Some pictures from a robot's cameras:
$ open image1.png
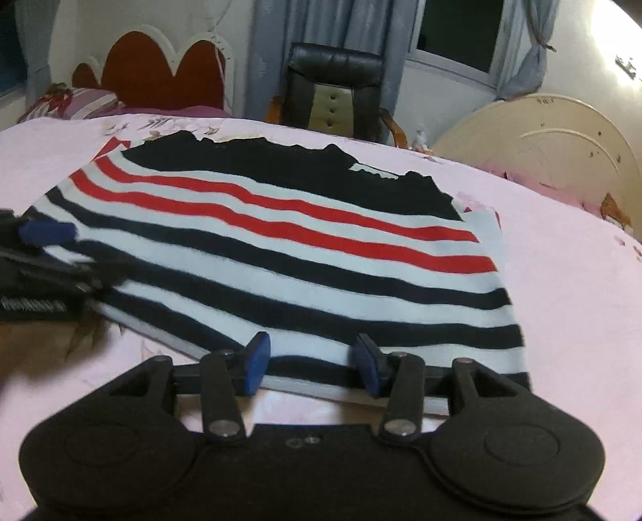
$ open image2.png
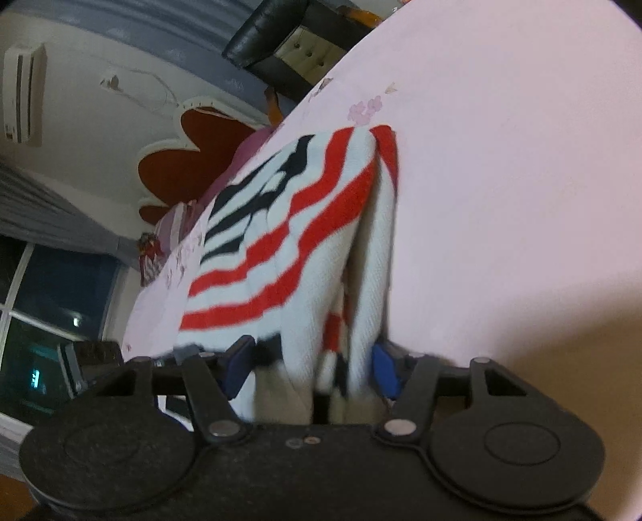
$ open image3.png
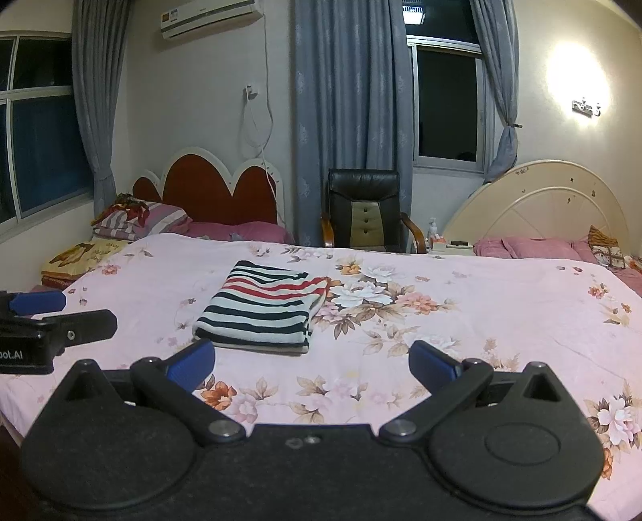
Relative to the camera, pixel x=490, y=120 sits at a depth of 62.9 inches.
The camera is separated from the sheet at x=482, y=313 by 22.6 inches.
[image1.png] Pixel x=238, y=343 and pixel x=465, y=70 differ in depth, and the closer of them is pixel x=238, y=343.
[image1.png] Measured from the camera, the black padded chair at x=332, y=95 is 45.2 inches away.
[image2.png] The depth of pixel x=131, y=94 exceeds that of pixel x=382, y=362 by 46.9 inches.
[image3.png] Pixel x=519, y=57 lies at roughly 50.7 inches from the camera.
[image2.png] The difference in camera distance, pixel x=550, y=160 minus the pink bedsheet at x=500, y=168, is -0.8 inches.
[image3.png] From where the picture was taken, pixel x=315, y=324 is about 22.7 inches away.
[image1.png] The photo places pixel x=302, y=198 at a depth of 9.6 inches.
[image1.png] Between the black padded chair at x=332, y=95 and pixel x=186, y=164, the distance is 43.8 inches.
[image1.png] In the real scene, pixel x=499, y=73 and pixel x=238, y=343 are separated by 72.5 inches, point to point.
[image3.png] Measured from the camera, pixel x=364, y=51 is 59.0 inches away.
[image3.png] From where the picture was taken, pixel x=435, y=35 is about 56.3 inches away.
